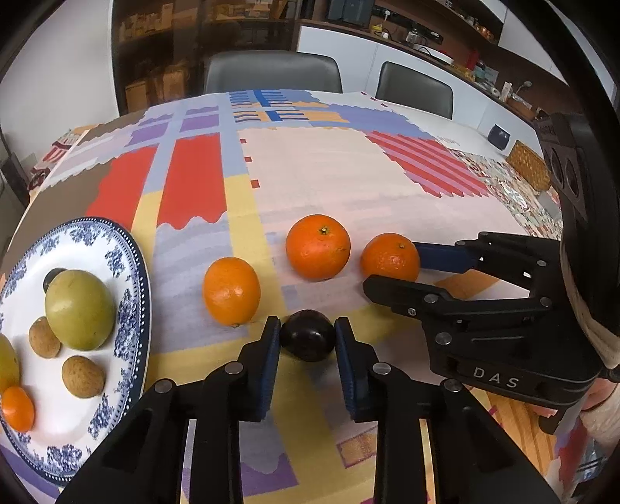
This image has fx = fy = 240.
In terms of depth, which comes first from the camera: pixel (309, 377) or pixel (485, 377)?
pixel (485, 377)
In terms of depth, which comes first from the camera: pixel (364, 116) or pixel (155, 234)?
pixel (155, 234)
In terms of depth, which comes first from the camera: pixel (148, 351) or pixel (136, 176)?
pixel (148, 351)
